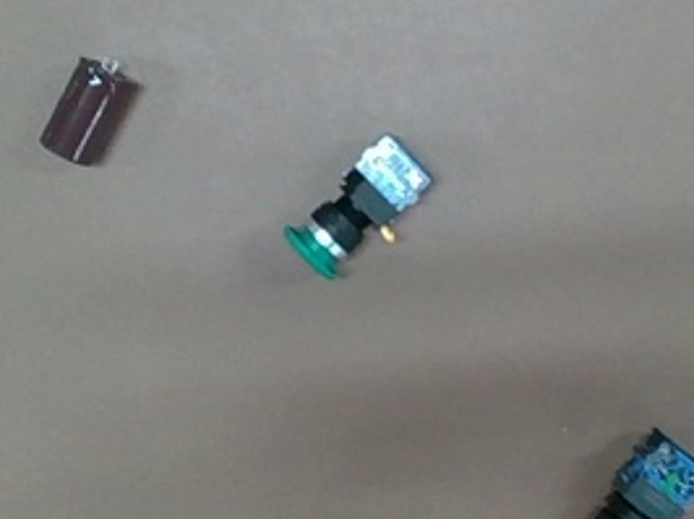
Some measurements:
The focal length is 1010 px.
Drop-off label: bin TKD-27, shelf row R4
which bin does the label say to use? TKD-27
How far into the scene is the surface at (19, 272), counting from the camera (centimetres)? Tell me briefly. That's 56.6 centimeters.
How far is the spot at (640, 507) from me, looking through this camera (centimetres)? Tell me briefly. 53.2 centimeters.
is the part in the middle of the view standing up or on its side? It's lying on its side.
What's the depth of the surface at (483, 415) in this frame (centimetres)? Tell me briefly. Its depth is about 55.9 centimeters.
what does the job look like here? Possibly picking or sorting electrical parts laid out on a flat surface, though no action is visible.
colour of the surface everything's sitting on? Dull greyish brown
